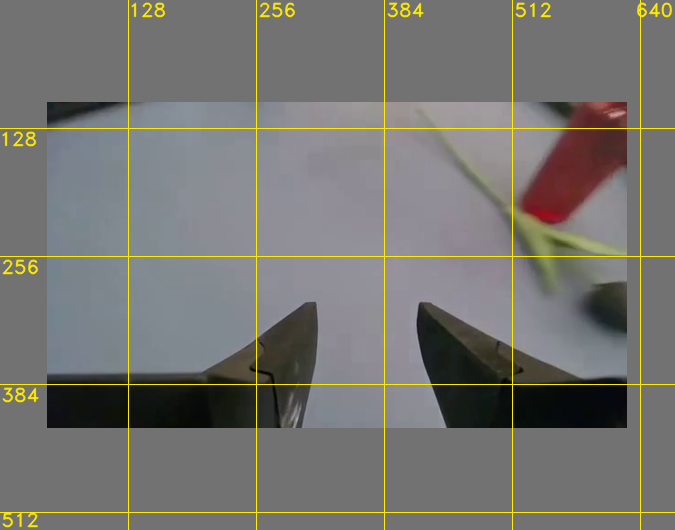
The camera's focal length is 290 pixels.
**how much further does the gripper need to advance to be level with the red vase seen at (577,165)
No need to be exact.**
16 cm

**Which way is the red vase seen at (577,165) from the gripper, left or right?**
Right

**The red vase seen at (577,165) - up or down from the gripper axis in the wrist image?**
Up

